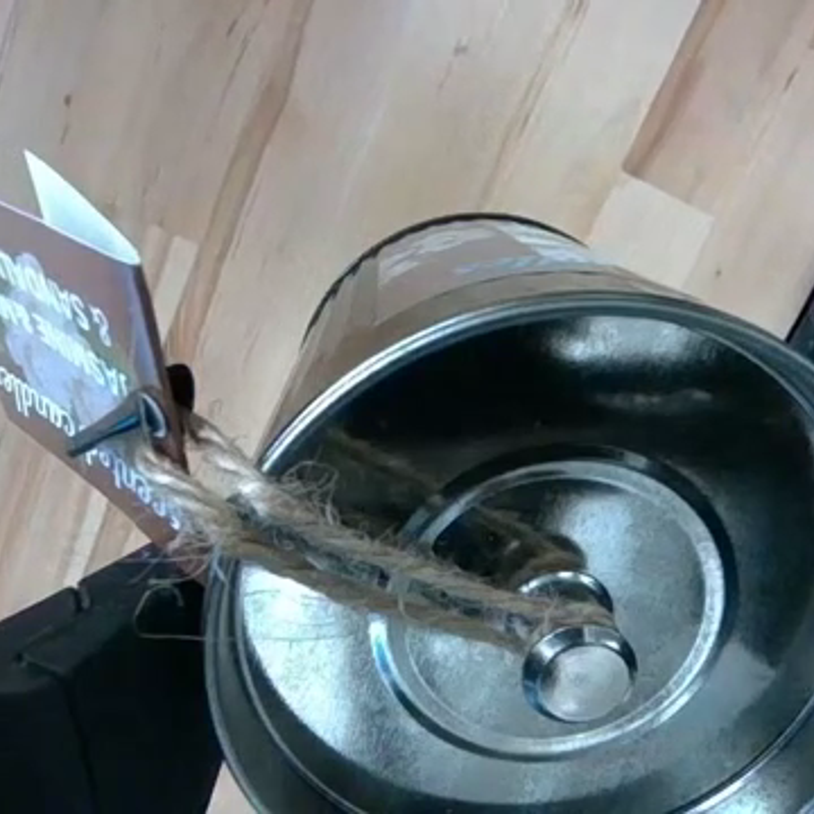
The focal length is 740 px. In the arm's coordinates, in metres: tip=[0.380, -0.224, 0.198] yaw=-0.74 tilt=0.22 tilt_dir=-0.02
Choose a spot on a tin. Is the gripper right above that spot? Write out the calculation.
Tin: at (593, 410)
Spot straight below the gripper: (533, 541)
Error right in the image ≈ 0.000 m
Error up in the image ≈ 0.025 m
Image right, in the arm's axes = (cos(yaw), sin(yaw)) = (cos(-0.74), sin(-0.74)) = (0.738, -0.674)
Image up, in the arm's axes = (-sin(yaw), cos(yaw)) = (0.674, 0.738)
Move = error right × image right + error up × image up = 0.000 × (0.738, -0.674) + 0.025 × (0.674, 0.738) = (0.017, 0.018) m
Goal = tip + move = (0.380, -0.224) + (0.017, 0.018) = (0.397, -0.206) m
Length of the move = √(0.017² + 0.018²) = 0.025 m
Lined up (within 0.02 m)? 0.025 ≥ 0.02, so no
